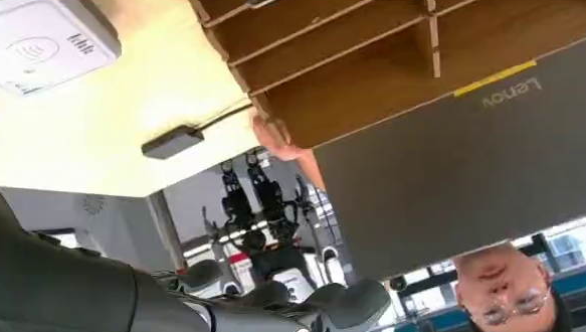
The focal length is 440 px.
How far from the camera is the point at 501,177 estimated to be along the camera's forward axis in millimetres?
373

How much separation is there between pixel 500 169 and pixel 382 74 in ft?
0.54

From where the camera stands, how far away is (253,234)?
2456 millimetres

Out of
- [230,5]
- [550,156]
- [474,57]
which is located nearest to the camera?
[230,5]

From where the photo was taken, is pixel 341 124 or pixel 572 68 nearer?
pixel 341 124

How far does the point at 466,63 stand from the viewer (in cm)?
27.0

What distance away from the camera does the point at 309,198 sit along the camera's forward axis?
261.5cm

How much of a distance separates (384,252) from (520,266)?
1.645 ft

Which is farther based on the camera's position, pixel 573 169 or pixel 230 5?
pixel 573 169

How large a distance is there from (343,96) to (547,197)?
0.20m

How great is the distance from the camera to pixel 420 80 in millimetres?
272

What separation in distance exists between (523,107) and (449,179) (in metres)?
0.09

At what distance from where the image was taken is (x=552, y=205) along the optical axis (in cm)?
35.6

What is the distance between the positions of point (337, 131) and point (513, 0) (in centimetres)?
13.2

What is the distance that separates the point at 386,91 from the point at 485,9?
0.255 feet

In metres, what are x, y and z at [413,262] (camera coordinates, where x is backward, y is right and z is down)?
(-0.366, 0.100, 0.081)

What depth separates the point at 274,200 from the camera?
2.59m

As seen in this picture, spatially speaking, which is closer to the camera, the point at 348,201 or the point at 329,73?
the point at 329,73

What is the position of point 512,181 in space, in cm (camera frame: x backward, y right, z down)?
(-37.0, 18.2, 1.3)

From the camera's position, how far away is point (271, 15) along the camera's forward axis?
21.5 cm

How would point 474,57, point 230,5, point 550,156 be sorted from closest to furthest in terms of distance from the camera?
point 230,5
point 474,57
point 550,156

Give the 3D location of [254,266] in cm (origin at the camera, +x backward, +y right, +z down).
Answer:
(-243.1, -21.9, 56.5)

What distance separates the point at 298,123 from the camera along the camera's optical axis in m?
0.28
